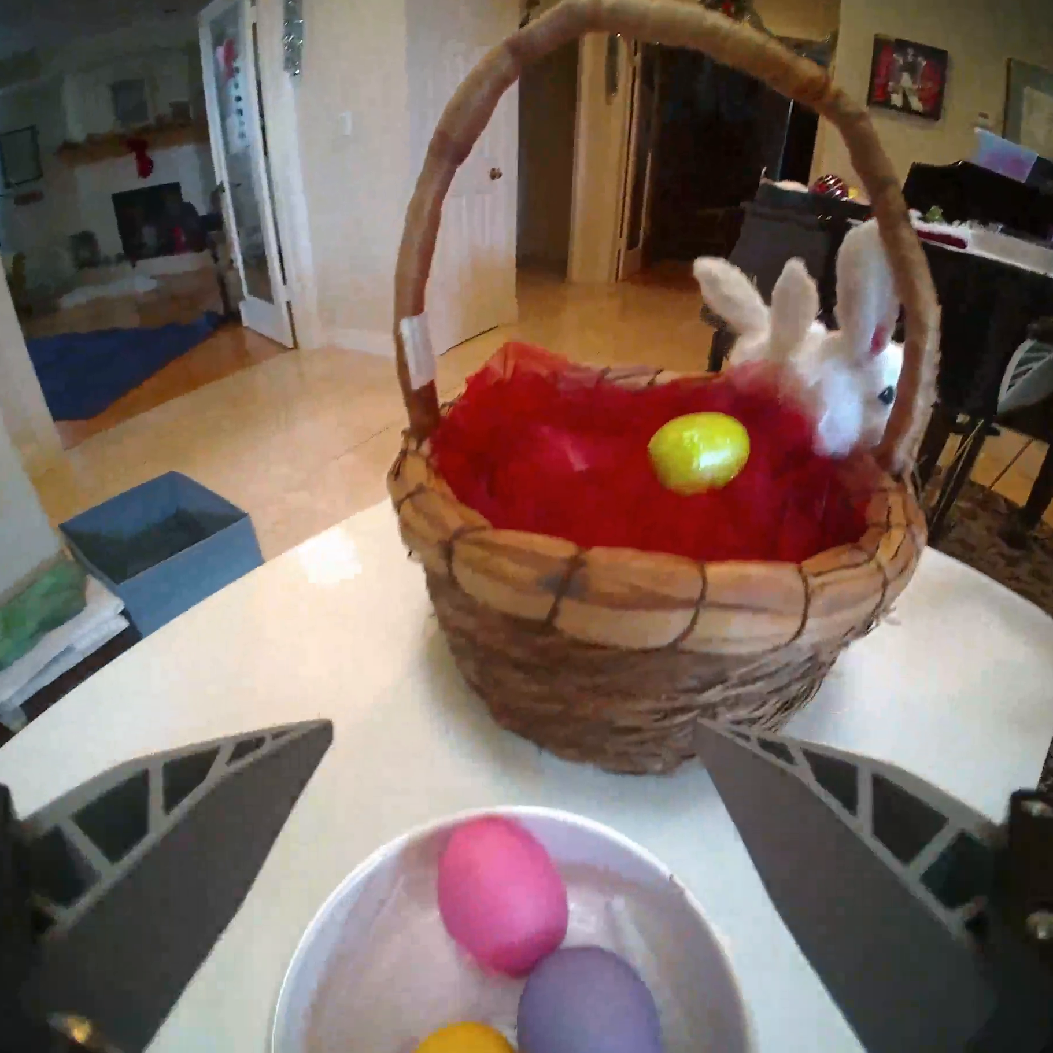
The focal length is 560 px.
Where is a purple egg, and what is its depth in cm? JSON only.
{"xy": [588, 1041], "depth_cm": 13.4}
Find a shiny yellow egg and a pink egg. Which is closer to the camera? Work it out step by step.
Shiny yellow egg: at (701, 453), depth ≈ 22.9 cm
Pink egg: at (499, 893), depth ≈ 16.3 cm
Depths: 16.3 < 22.9
Answer: pink egg
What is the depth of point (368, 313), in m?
3.00
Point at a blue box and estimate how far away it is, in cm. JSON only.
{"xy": [163, 538], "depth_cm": 140.9}
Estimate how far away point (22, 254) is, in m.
3.67
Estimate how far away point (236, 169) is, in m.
2.92
